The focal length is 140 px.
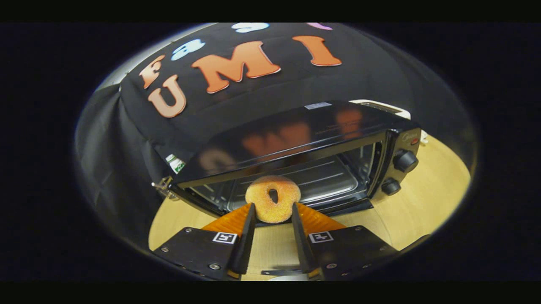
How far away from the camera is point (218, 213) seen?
0.766 ft

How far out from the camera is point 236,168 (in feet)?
0.490

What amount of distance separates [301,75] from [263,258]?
814mm

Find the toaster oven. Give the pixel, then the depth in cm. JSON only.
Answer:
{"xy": [321, 139], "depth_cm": 14.2}

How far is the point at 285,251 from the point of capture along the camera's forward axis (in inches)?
7.12

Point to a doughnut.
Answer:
(273, 198)

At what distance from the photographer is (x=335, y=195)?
0.636ft

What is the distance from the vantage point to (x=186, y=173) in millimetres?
191

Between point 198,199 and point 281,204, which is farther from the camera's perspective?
point 198,199

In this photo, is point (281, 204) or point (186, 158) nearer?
point (281, 204)

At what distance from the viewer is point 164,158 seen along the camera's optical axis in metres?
0.974

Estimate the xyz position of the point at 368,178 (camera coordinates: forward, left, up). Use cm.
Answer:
(16.2, -13.5, -3.4)

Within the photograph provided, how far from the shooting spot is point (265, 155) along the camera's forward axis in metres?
0.154

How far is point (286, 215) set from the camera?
136 millimetres

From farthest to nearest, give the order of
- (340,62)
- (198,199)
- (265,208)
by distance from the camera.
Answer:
(340,62)
(198,199)
(265,208)

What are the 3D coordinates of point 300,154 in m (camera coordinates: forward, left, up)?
(0.135, -0.026, 0.003)

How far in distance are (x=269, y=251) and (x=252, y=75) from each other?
80.4 centimetres

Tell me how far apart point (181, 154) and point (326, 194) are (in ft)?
3.662

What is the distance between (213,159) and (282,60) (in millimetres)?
681
